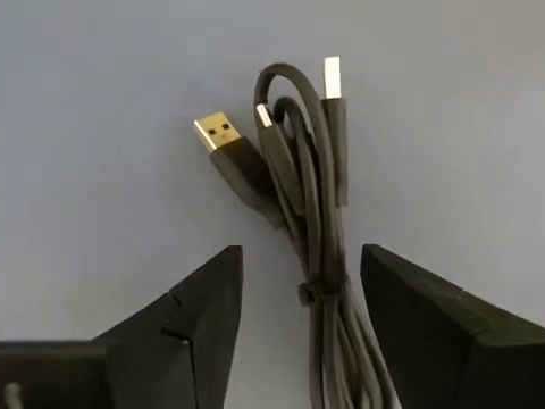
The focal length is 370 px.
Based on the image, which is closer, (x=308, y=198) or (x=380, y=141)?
(x=308, y=198)

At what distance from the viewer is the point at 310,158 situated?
0.330 ft

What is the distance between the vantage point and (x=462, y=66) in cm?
12.8

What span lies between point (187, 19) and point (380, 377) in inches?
5.44

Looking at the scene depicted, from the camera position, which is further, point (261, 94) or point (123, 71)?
point (123, 71)

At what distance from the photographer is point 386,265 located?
0.090 metres

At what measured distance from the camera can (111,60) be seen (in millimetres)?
137

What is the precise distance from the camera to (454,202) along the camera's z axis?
0.125 metres

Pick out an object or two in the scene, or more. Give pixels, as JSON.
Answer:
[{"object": "black cable", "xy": [307, 193]}]

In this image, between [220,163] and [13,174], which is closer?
[220,163]

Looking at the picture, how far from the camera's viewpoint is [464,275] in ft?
0.404

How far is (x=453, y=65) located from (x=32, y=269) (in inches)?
6.63

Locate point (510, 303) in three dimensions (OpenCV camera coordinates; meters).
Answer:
(0.080, 0.033, 0.122)

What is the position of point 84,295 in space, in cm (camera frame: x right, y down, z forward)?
(-6.7, 3.3, 13.2)

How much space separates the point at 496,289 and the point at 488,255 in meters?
0.012

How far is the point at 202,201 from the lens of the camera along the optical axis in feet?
0.430

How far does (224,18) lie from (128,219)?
0.268 ft

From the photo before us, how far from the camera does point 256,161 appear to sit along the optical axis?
4.52 inches
